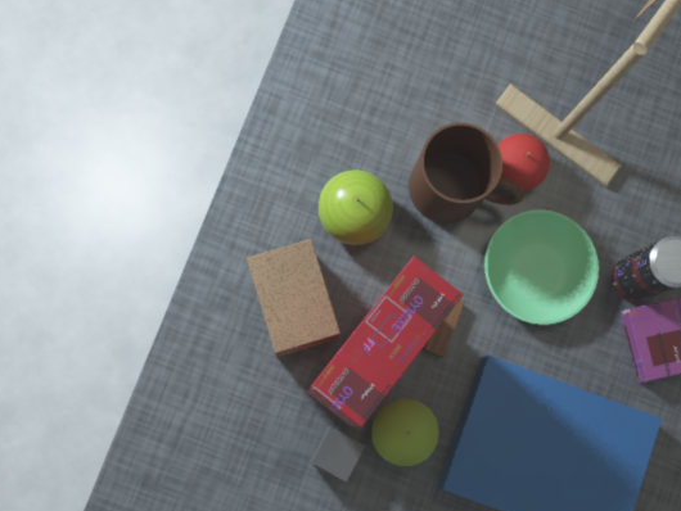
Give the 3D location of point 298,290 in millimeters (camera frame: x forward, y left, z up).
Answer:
(1050, 43, -37)

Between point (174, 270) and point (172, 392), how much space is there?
65.6 cm

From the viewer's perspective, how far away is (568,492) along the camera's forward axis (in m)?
1.06

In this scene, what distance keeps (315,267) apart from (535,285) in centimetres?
26.0

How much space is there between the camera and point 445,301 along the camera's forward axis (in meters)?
0.93

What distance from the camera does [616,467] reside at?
1.06 m

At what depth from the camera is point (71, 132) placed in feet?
5.79

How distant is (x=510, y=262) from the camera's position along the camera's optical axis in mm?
1135

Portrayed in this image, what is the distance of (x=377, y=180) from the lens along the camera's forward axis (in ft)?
3.56

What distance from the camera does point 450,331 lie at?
110.8cm

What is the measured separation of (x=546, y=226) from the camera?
1.14 m

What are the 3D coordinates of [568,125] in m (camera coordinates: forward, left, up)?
(1.099, -0.251, 0.143)

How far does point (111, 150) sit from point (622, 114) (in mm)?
937

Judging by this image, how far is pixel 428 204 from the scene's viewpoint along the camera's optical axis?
108.8cm

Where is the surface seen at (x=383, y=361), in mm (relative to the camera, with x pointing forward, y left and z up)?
(917, -39, -97)
